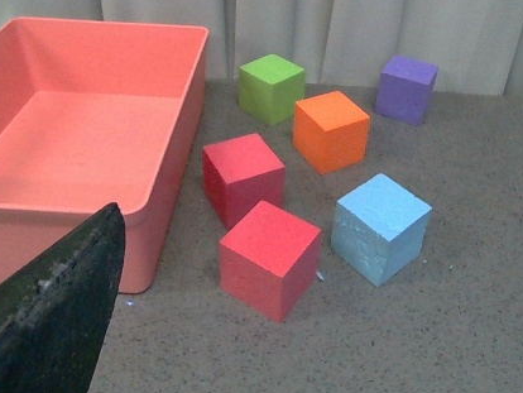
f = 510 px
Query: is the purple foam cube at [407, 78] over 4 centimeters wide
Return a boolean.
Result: true
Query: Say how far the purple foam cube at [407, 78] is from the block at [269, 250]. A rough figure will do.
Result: It's about 33 centimeters.
